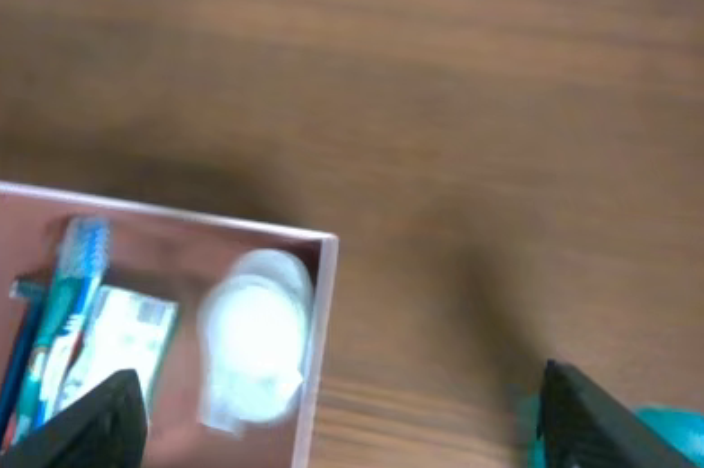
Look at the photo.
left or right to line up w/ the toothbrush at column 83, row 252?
left

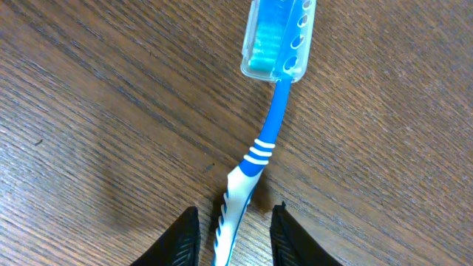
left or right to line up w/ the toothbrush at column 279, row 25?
right

